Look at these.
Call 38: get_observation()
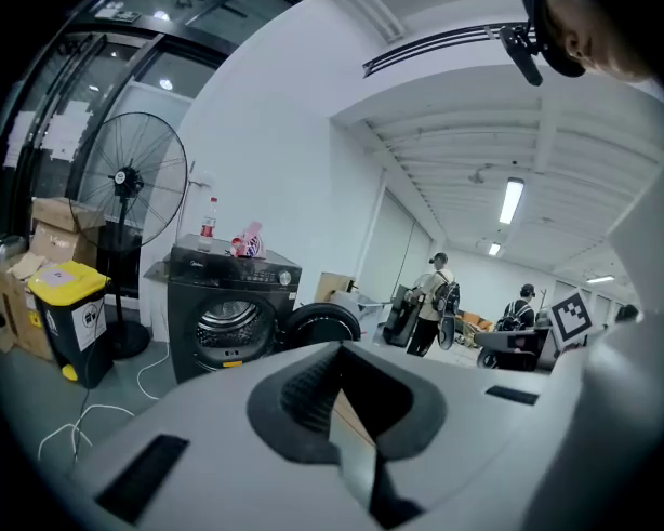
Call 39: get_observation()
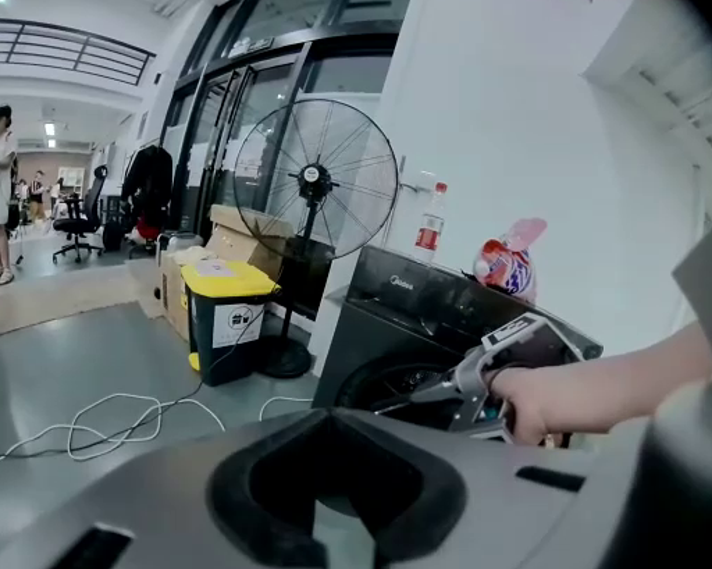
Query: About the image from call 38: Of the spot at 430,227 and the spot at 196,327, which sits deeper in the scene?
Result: the spot at 430,227
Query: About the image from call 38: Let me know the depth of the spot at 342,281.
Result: approximately 2.16 metres
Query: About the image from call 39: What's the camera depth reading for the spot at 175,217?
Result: approximately 2.14 metres
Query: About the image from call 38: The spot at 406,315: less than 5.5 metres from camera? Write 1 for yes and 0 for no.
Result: 1
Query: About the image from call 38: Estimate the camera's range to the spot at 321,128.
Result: approximately 1.43 metres
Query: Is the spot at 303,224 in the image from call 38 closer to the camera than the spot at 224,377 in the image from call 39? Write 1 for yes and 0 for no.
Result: 0
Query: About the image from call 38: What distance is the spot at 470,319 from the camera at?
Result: approximately 3.83 metres
